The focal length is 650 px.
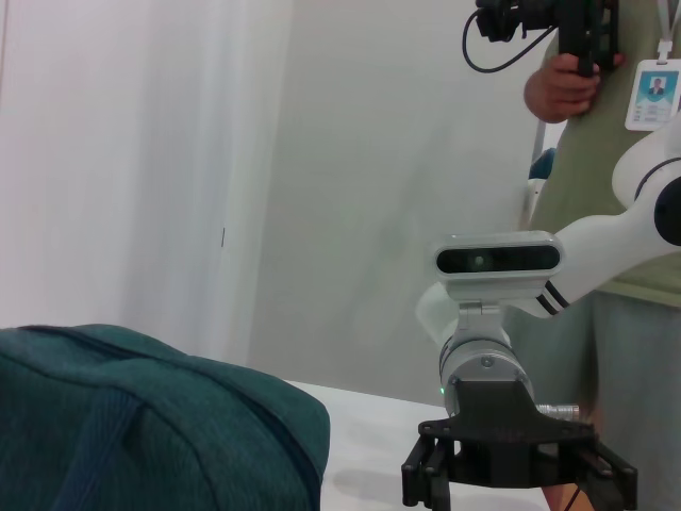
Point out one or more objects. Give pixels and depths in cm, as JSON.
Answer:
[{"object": "person", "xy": [607, 160], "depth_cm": 89.4}]

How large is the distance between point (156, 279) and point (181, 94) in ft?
0.978

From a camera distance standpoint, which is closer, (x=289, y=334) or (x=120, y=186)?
(x=120, y=186)

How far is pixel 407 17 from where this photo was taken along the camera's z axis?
1674mm

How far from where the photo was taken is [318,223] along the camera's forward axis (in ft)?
5.627

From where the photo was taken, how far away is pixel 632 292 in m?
0.905

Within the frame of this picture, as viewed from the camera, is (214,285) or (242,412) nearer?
(242,412)

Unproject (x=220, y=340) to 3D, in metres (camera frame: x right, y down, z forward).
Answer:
(-0.253, 0.182, 1.450)

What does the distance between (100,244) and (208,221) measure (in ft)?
1.332

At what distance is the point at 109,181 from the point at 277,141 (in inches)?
34.73

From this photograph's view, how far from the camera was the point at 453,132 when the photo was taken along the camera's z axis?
170.7 cm

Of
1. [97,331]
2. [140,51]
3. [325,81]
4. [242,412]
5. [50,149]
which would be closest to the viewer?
[242,412]

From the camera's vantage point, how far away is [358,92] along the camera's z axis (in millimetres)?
1691

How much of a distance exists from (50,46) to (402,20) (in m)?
1.167

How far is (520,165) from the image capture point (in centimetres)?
171.6

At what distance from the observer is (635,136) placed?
84.9 cm

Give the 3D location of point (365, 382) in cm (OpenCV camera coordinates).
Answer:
(8.6, 33.7, 175.7)

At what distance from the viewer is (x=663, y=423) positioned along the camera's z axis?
34.86 inches
